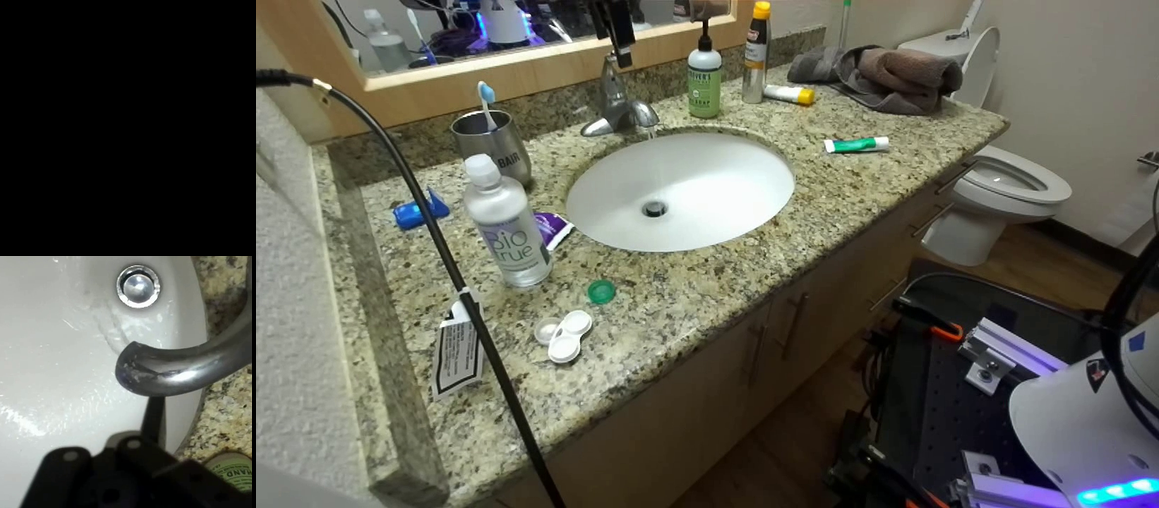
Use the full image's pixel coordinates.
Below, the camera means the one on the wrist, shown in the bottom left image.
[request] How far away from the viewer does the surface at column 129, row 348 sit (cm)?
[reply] Roughly 24.8 centimeters from the viewpoint.
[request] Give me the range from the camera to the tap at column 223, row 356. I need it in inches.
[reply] I'd say 9.3 inches.
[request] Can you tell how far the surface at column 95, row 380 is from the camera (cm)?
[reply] Approximately 47.4 centimeters.
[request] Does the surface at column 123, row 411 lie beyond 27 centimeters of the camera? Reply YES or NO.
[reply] YES
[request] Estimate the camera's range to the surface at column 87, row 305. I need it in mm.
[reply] Its depth is about 442 millimeters.
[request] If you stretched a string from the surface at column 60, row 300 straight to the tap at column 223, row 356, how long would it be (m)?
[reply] Straight line: 0.254 meters.
